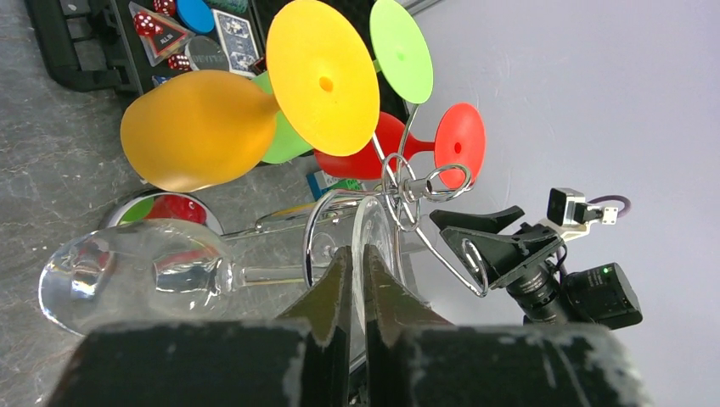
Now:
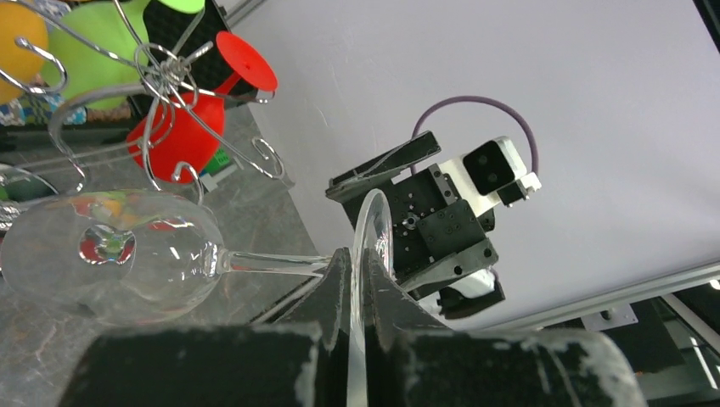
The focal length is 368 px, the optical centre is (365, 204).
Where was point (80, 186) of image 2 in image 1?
[228, 212]
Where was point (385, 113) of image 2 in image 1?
[528, 161]
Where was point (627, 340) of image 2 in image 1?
out of view
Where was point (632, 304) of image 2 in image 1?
out of view
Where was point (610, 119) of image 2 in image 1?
out of view
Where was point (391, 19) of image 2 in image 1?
[562, 58]
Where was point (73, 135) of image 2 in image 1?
hidden
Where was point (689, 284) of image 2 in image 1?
out of view
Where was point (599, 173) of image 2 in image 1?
out of view
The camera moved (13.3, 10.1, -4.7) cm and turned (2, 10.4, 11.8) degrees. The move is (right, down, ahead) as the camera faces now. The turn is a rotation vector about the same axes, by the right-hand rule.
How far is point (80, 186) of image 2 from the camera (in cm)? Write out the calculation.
Same point in image 1: (228, 212)
Lens distortion: small
With the camera's turn undone = (228, 212) rotated by (-2, -10.4, -11.8) degrees = (152, 264)
Parallax in y = 264 - 186 = 78 px
Pixels from centre = 264 - 204 = 60 px
Depth = (focal length · move down - pixels from centre · move ahead) / parallax = (368 · 10.1 - 60 · (-4.7)) / 78 = (3716.8 - (-282)) / 78 = 3998.8 / 78 = 51.3 cm
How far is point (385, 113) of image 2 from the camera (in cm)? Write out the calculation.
Same point in image 1: (528, 161)
Lens distortion: small
With the camera's turn undone = (528, 161) rotated by (-2, -10.4, -11.8) degrees = (443, 152)
Parallax in x = 443 - 385 = 58 px
Pixels from centre = 443 - 365 = 78 px
Depth = (focal length · move right - pixels from centre · move ahead) / parallax = (368 · 13.3 - 78 · (-4.7)) / 58 = (4894.4 - (-366.6)) / 58 = 5261 / 58 = 90.7 cm
